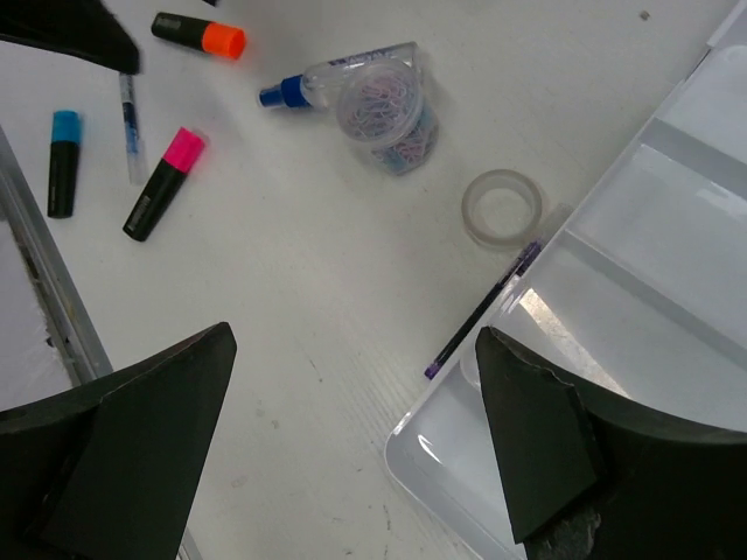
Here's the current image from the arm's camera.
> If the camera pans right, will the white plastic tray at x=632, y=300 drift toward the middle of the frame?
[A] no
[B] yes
[B] yes
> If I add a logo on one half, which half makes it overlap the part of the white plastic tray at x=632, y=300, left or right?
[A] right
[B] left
[A] right
